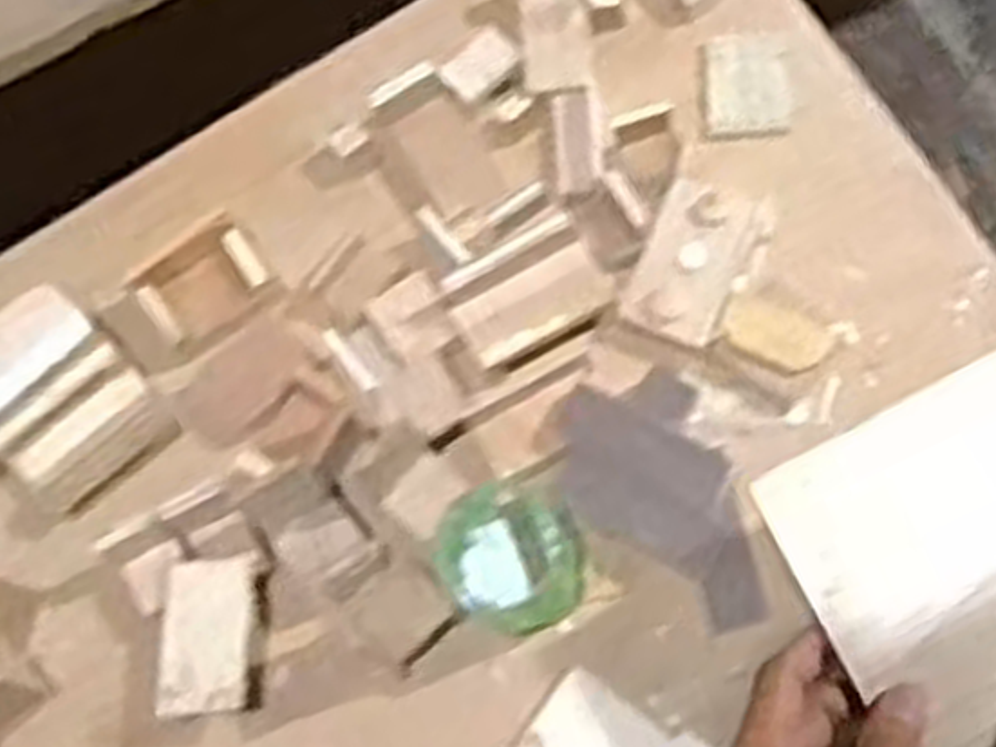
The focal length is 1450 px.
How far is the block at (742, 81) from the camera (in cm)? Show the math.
Endpoints: (747, 35), (747, 138)
Actual span ≈ 5.3 cm
Span in the image = 138 - 35 = 103 px
Distance from the camera = focal length × actual span / span in the image = 1450 × 5.3 / 103 = 74.6 cm
